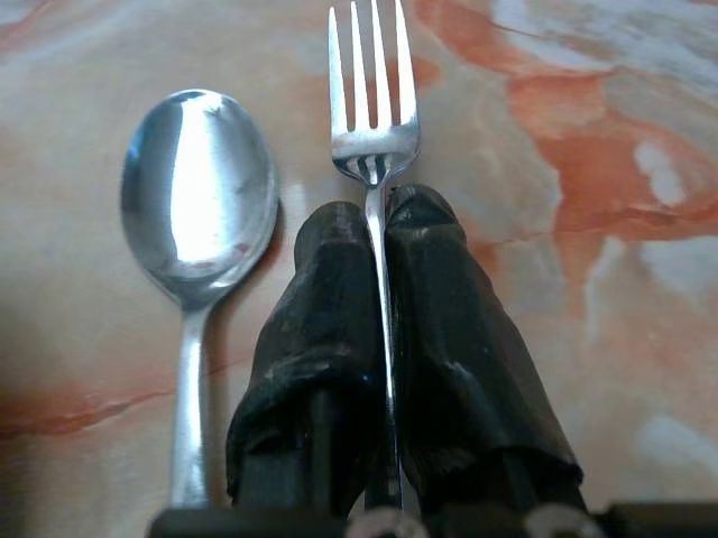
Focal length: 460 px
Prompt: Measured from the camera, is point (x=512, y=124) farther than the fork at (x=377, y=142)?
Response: Yes.

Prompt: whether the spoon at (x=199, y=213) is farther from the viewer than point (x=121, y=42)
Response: No.

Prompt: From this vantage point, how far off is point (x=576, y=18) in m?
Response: 0.187

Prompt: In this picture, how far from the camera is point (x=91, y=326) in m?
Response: 0.109

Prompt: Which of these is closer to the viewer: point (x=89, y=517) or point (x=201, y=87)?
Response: point (x=89, y=517)

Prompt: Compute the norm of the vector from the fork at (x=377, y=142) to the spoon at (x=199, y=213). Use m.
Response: 0.049

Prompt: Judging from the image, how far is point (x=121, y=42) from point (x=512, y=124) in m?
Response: 0.151

